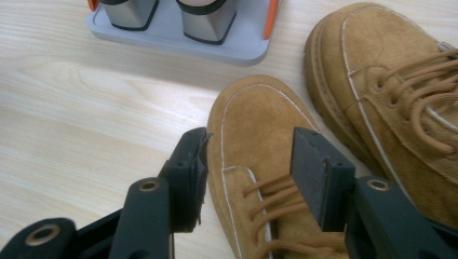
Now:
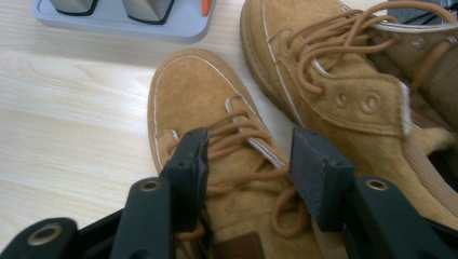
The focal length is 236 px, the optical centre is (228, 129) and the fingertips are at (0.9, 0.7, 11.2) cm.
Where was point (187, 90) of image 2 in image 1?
[262, 123]
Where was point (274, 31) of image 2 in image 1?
[359, 65]
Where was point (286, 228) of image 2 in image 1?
out of view
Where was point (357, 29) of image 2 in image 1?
out of view
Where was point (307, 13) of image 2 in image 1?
[398, 48]
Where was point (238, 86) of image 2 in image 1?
[312, 121]
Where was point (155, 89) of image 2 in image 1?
[222, 117]
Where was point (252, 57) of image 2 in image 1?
[321, 88]
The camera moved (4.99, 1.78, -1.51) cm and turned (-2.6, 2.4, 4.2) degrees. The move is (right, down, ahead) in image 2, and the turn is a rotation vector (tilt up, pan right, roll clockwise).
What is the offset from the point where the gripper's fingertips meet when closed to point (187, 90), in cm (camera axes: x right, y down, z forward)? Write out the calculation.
Match in image 1: (262, 123)
Lens distortion: small
With the camera's turn undone = (262, 123) rotated by (2.6, -2.4, -4.2) degrees = (251, 110)
Shift in x = 251 − 187 = 64 px
Pixels from centre = 251 − 228 = 23 px
Depth = (focal length × move right − pixels from centre × move ahead) ÷ shift = (236 × 4.99 − 23 × (-1.51)) ÷ 64 = (1177.64 − (-34.73)) ÷ 64 = 1212.37 ÷ 64 = 18.9 cm
Right of the camera = (x − centre x) × depth ÷ focal length = (187 − 228) × 18.9 ÷ 236 = -3.3 cm
Down from the camera = (y − centre y) × depth ÷ focal length = (90 − 129) × 18.9 ÷ 236 = -3.1 cm
Offset = (right, down, depth) − fingertips = (-3.3, -3.1, 18.9) − (0.9, 0.7, 11.2) = (-4.2, -3.8, 7.7) cm
Between the fingers? no
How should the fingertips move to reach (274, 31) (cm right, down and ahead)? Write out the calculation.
Match in image 1: (359, 65)
Lens distortion: small
With the camera's turn undone = (359, 65) rotated by (2.6, -2.4, -4.2) degrees = (343, 46)
Shift in x = 343 − 274 = 69 px
Pixels from centre = 343 − 228 = 115 px
Depth = (focal length × move right − pixels from centre × move ahead) ÷ shift = (236 × 4.99 − 115 × (-1.51)) ÷ 69 = (1177.64 − (-173.65)) ÷ 69 = 1351.29 ÷ 69 = 19.6 cm
Right of the camera = (x − centre x) × depth ÷ focal length = (274 − 228) × 19.6 ÷ 236 = 3.8 cm
Down from the camera = (y − centre y) × depth ÷ focal length = (31 − 129) × 19.6 ÷ 236 = -8.1 cm
Offset = (right, down, depth) − fingertips = (3.8, -8.1, 19.6) − (0.9, 0.7, 11.2) = (2.9, -8.8, 8.4) cm
Between the fingers? no
